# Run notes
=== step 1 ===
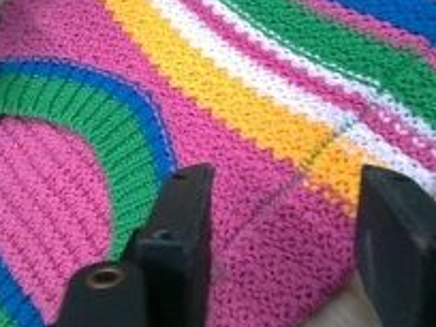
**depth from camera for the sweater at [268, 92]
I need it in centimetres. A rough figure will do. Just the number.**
14

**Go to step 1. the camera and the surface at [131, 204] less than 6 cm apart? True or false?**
false

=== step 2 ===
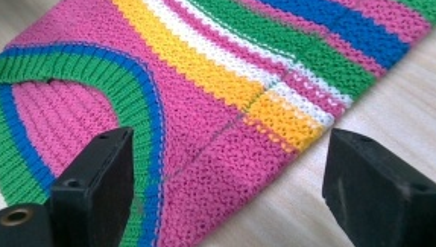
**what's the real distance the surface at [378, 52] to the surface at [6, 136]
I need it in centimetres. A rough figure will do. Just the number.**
18

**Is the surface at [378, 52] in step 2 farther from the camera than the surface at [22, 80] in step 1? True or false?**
false

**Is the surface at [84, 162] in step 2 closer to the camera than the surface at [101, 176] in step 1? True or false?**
true

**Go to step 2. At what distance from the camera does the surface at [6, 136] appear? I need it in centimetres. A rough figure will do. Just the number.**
16

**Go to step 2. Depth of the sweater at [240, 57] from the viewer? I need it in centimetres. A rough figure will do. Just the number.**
15

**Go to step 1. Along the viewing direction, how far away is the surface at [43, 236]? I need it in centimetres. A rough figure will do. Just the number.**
14

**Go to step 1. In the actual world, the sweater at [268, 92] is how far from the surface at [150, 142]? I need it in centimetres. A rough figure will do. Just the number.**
4

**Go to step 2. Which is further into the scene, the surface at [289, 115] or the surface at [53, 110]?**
surface at [53, 110]

